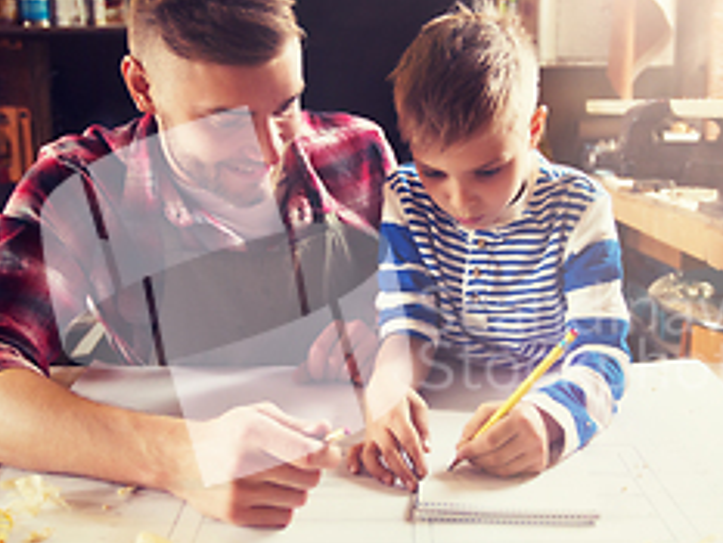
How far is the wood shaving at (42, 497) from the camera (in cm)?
69.6
